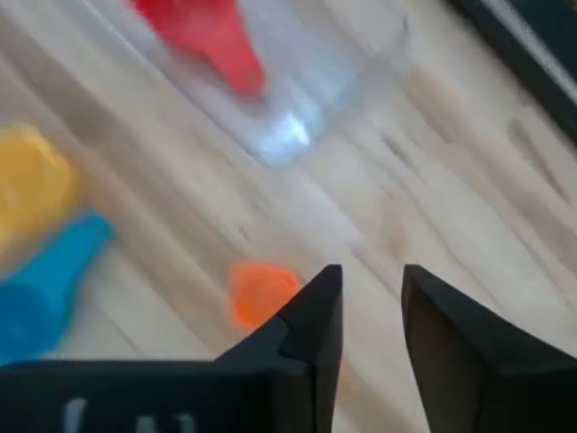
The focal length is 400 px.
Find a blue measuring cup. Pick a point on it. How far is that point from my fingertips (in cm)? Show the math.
Where the fingertips would meet: pixel (374, 283), depth ≈ 10.9 cm
Blue measuring cup: pixel (20, 312), depth ≈ 32.1 cm
Ahead = object depth - fingertip depth = 32.1 - 10.9 = 21.2 cm
Right of the fingertips ≈ -26.9 cm
Down from the fingertips ≈ 6.0 cm
Straight-line distance = √(ahead² + right² + down²) = √(21.2² + (-26.9)² + 6.0²) = 34.8 cm
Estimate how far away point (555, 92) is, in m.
0.404
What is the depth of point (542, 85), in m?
0.405
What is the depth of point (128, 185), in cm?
36.1
